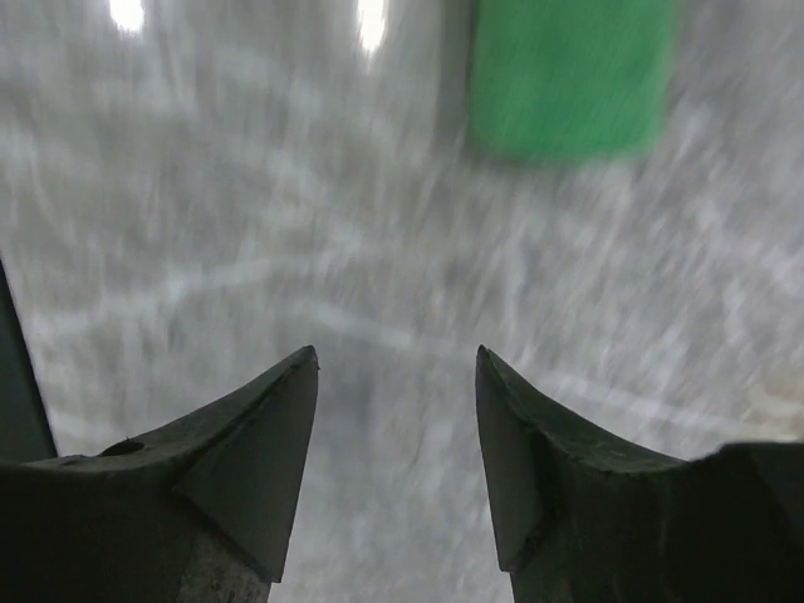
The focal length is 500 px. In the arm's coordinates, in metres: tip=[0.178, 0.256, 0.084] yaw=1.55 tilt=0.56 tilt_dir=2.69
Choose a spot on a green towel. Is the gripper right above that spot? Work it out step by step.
Green towel: pixel (570, 76)
Spot straight below the gripper: (358, 281)
Offset right in the image ≈ 0.062 m
Offset up in the image ≈ 0.081 m
Image right, in the arm's axes = (cos(yaw), sin(yaw)) = (cos(1.55), sin(1.55)) = (0.021, 1.000)
Image up, in the arm's axes = (-sin(yaw), cos(yaw)) = (-1.000, 0.021)
Move = offset right × image right + offset up × image up = 0.062 × (0.021, 1.000) + 0.081 × (-1.000, 0.021) = (-0.080, 0.064) m
Goal = tip + move = (0.178, 0.256) + (-0.080, 0.064) = (0.098, 0.320) m
Length of the move = √((-0.080)² + 0.064²) = 0.102 m
Lined up (within 0.02 m)? 0.102 ≥ 0.02, so no
